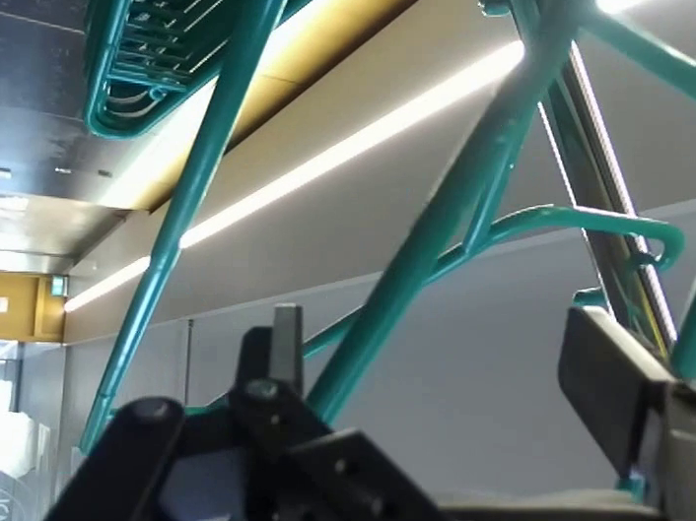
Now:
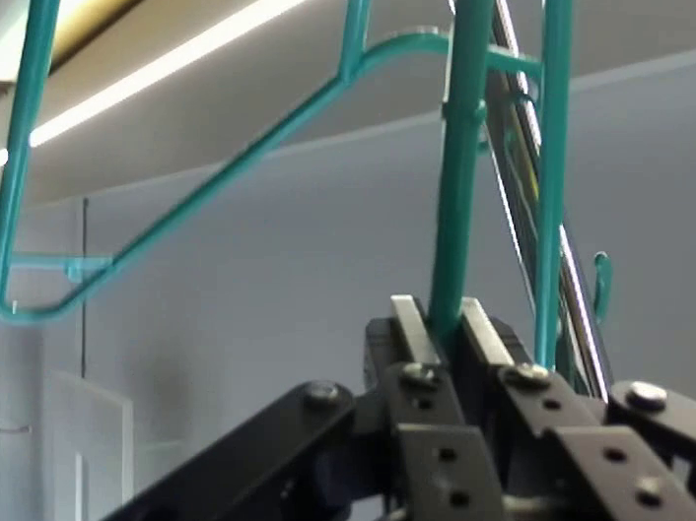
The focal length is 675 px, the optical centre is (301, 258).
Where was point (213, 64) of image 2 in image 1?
[315, 191]
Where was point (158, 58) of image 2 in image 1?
[263, 187]
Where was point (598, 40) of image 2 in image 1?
out of view
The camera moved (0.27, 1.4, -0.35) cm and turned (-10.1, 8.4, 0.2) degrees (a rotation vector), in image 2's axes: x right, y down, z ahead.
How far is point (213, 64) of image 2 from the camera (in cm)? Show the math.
In image 1: (315, 191)
Lens distortion: small
Without the rotation = (315, 191) rotated by (10.1, -8.4, -0.2) degrees = (214, 66)
Disparity in y = 66 - 64 = 2 px, too small to triangulate
Depth by eye ~ 308.4 cm
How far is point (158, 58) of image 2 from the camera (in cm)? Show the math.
In image 1: (263, 187)
Lens distortion: small
Without the rotation = (263, 187) rotated by (10.1, -8.4, -0.2) degrees = (158, 61)
Disparity in y = 61 - 58 = 3 px, too small to triangulate
Depth by eye ~ 352.8 cm
